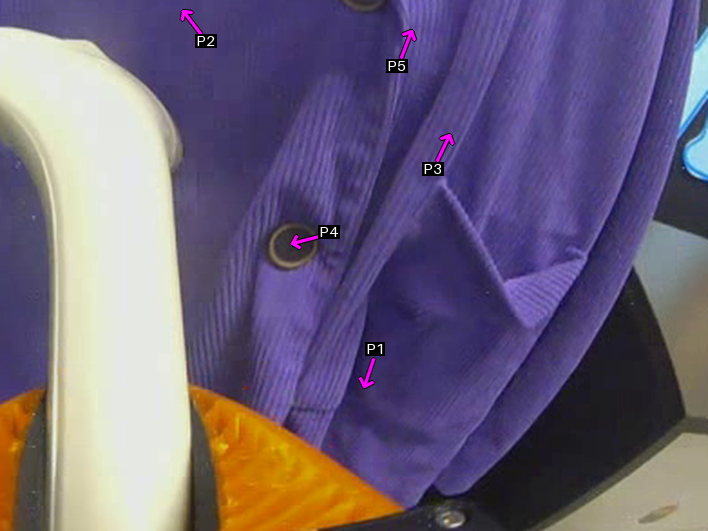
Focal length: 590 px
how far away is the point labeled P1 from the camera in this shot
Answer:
301 mm.
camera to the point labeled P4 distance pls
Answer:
252 mm.
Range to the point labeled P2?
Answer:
226 mm.
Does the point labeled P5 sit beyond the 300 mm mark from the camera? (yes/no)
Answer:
No.
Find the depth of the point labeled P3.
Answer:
233 mm.
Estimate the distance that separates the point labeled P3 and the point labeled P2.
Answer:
129 mm.
